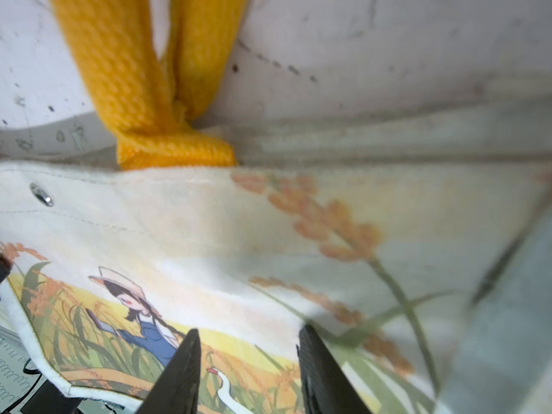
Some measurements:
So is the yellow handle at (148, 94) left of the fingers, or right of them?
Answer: Left
